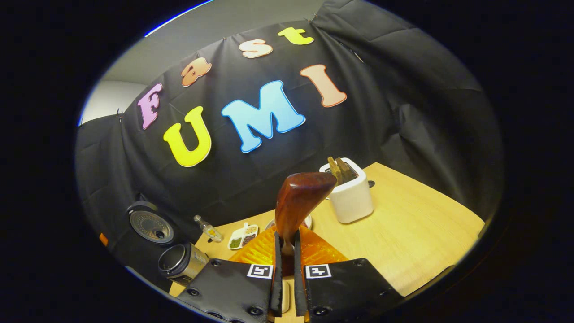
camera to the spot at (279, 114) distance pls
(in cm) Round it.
69 centimeters
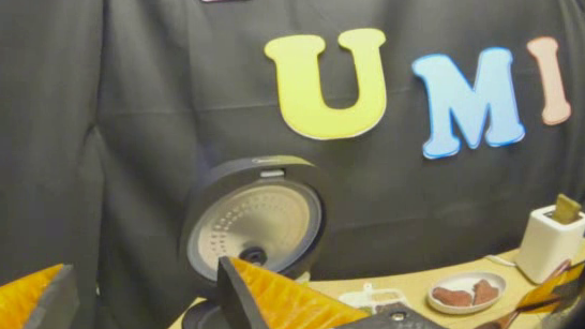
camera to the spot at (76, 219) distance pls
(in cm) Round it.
85 centimeters
